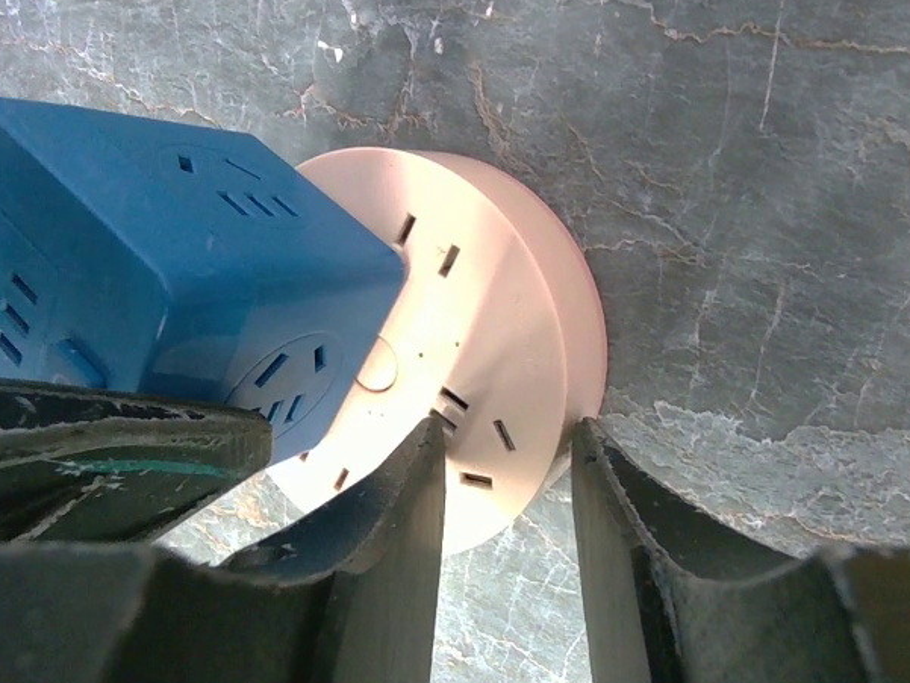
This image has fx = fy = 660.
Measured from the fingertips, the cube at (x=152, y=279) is 3.1 inches away.
